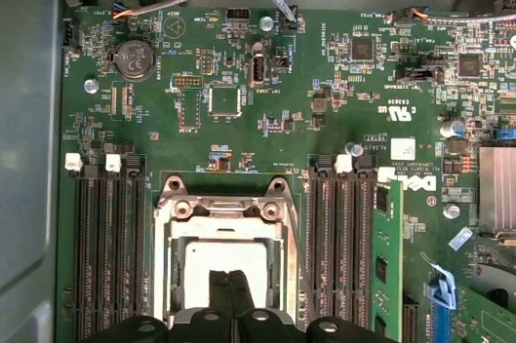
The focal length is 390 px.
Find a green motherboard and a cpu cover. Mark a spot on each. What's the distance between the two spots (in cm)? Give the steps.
Green motherboard: at (284, 110), depth ≈ 20.8 cm
Cpu cover: at (225, 214), depth ≈ 20.0 cm
Gap in the image plane ≈ 6.3 cm
Depth gap = 20.8 - 20.0 = 0.8 cm
Total distance = √(gap in the image plane² + depth gap²) = √(6.3² + 0.8²) = 6.4 cm
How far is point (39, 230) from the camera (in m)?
0.193
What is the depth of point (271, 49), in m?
0.208
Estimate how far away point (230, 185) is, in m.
0.207
